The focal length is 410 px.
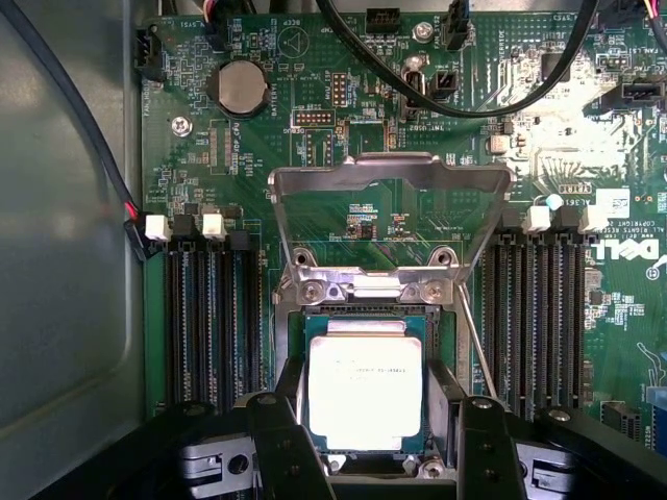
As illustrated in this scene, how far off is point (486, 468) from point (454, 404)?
0.035 m

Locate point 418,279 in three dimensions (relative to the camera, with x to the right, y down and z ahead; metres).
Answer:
(0.032, 0.009, 0.155)

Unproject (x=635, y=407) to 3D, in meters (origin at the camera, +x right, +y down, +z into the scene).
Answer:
(0.120, 0.061, 0.161)

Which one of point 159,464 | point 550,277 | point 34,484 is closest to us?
point 159,464

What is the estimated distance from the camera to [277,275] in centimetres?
16.1

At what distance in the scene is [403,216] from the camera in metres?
0.160

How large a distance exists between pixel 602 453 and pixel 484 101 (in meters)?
0.126

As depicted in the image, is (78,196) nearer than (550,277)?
Yes

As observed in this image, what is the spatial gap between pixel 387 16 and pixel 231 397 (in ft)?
0.522

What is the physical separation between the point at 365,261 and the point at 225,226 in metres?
0.057

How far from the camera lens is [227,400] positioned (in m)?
0.161

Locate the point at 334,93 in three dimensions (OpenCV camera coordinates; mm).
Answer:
(0, -63, 160)

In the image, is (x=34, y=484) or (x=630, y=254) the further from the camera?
(x=630, y=254)

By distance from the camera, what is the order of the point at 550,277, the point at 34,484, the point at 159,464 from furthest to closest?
the point at 550,277 → the point at 34,484 → the point at 159,464

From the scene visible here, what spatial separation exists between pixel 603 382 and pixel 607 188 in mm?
77

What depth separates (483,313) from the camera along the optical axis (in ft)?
0.522

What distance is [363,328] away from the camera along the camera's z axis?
5.80 inches

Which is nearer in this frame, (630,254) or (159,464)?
(159,464)

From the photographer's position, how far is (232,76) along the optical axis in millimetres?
156

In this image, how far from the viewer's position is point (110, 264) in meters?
0.145

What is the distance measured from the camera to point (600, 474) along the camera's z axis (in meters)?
0.083

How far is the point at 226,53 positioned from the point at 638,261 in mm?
181

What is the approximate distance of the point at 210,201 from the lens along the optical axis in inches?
6.36
